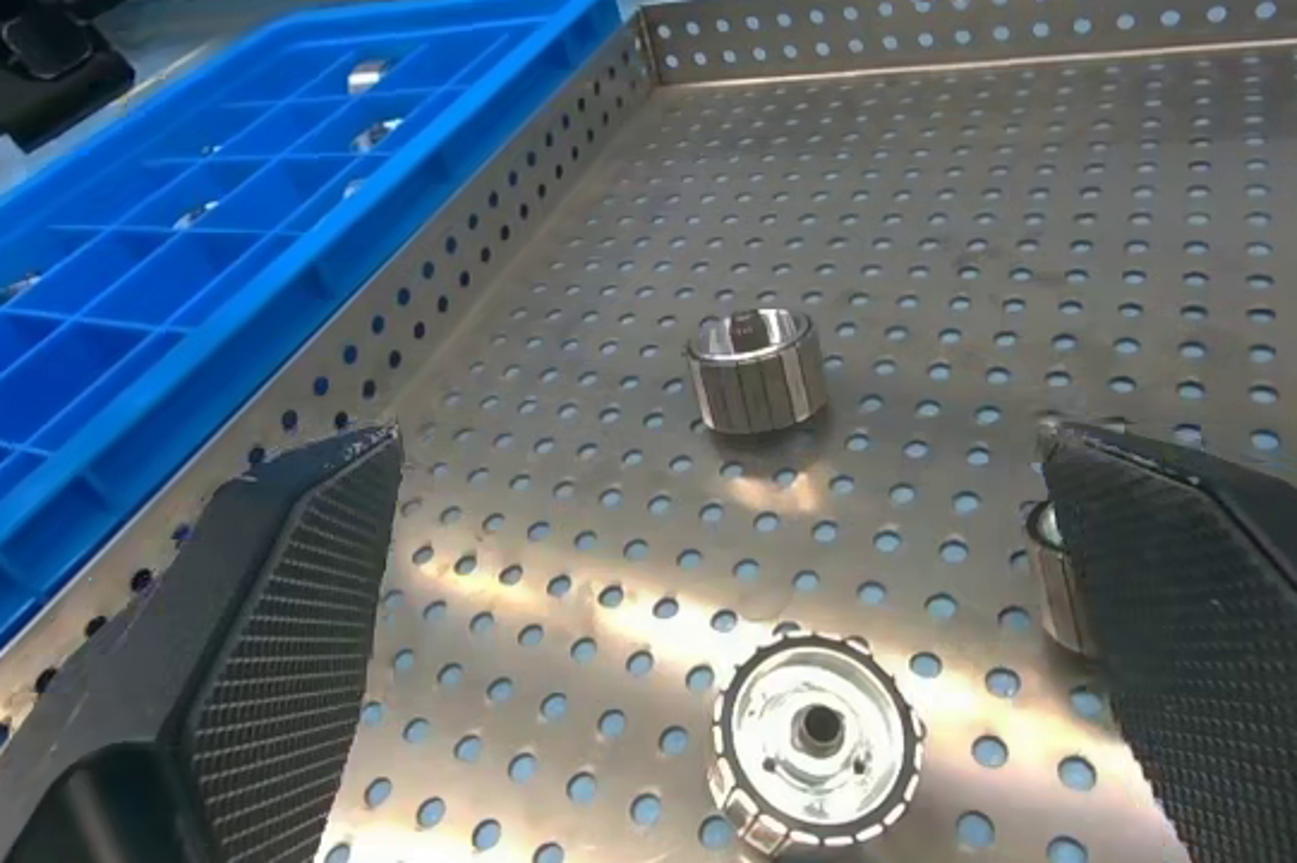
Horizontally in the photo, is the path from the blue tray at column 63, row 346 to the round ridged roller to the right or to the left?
Right
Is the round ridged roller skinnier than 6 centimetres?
Yes
